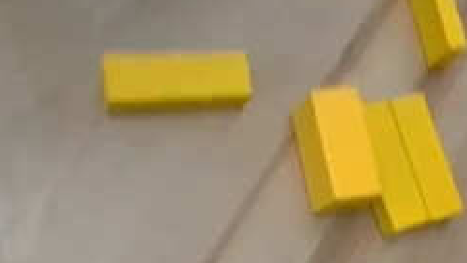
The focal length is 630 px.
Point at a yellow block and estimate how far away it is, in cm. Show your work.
Pixel: (190, 80)
Edges: (103, 82), (249, 82)
Apparent span = 249 - 103 = 146 px
Actual span: about 7.4 cm
Depth = focal length * actual span / apparent span = 630 * 7.4 / 146 = 31.9 cm
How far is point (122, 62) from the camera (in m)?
0.311
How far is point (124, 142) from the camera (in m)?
0.314
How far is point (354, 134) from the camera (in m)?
0.331
